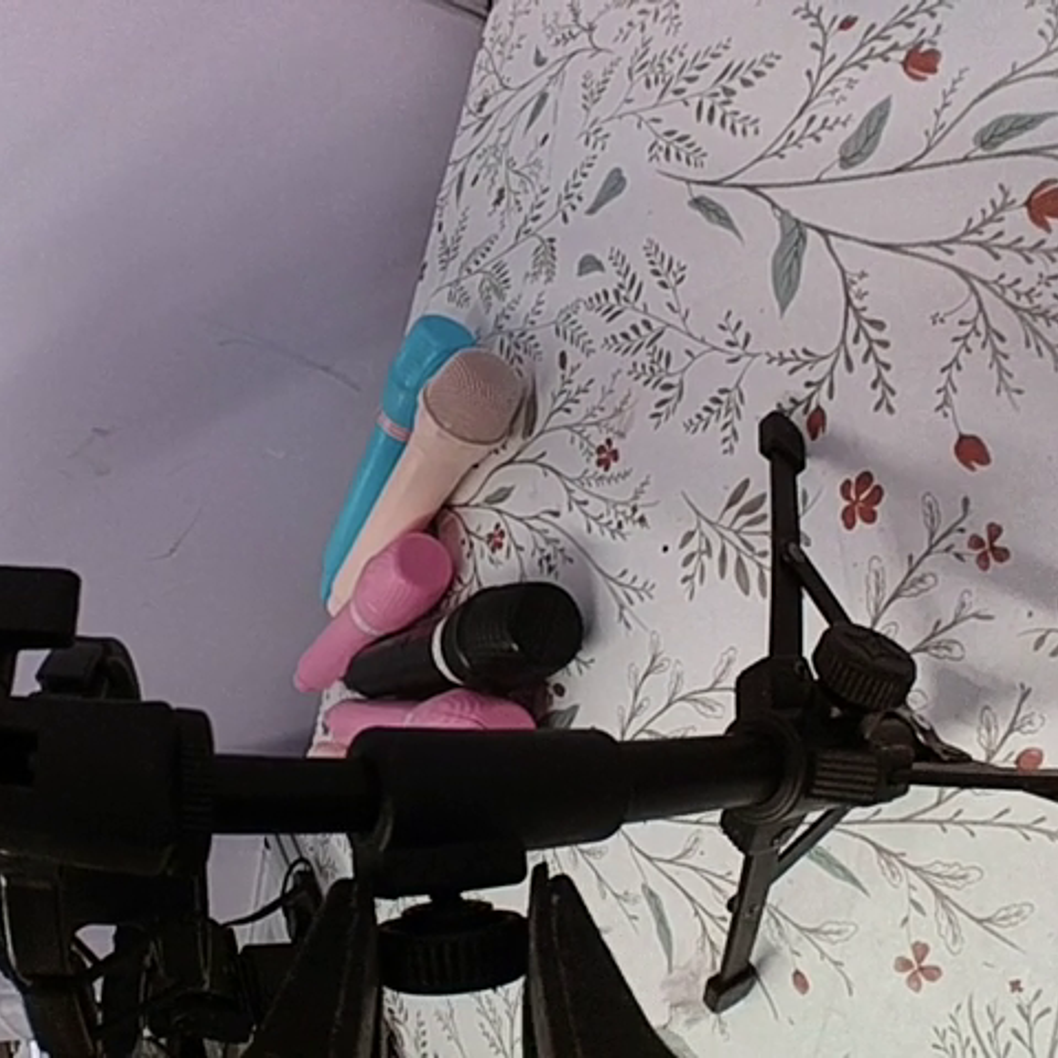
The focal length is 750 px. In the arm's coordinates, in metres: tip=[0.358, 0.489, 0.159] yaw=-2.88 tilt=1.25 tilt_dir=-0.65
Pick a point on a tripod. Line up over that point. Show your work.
Tripod: at (84, 794)
Spot straight below the gripper: (454, 909)
Offset right in the image ~ 0.009 m, ignoring height (the point only appears left of the landing spot because of the viewpoint)
Offset up in the image ~ 0.013 m
Image right, in the arm's axes = (cos(yaw), sin(yaw)) = (cos(-2.88), sin(-2.88)) = (-0.966, -0.259)
Image up, in the arm's axes = (-sin(yaw), cos(yaw)) = (0.259, -0.966)
Move = offset right * image right + offset up * image up = 0.009 * (-0.966, -0.259) + 0.013 * (0.259, -0.966) = (-0.005, -0.015) m
Target = tip + move = (0.358, 0.489) + (-0.005, -0.015) = (0.353, 0.474) m
Distance to move = sqrt((-0.005)**2 + (-0.015)**2) = 0.016 m
Lined up already (within 0.02 m)? 0.016 < 0.02, so yes
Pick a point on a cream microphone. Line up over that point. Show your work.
Cream microphone: at (468, 406)
Spot straight below the gripper: (454, 909)
Offset right in the image ~ -0.169 m
Offset up in the image ~ 0.206 m
Image right, in the arm's axes = (cos(yaw), sin(yaw)) = (cos(-2.88), sin(-2.88)) = (-0.966, -0.259)
Image up, in the arm's axes = (-sin(yaw), cos(yaw)) = (0.259, -0.966)
Move = offset right * image right + offset up * image up = -0.169 * (-0.966, -0.259) + 0.206 * (0.259, -0.966) = (0.217, -0.155) m
Target = tip + move = (0.358, 0.489) + (0.217, -0.155) = (0.575, 0.334) m
Distance to move = sqrt(0.217**2 + (-0.155)**2) = 0.267 m
Lined up already (within 0.02 m)? 0.267 >= 0.02, so no
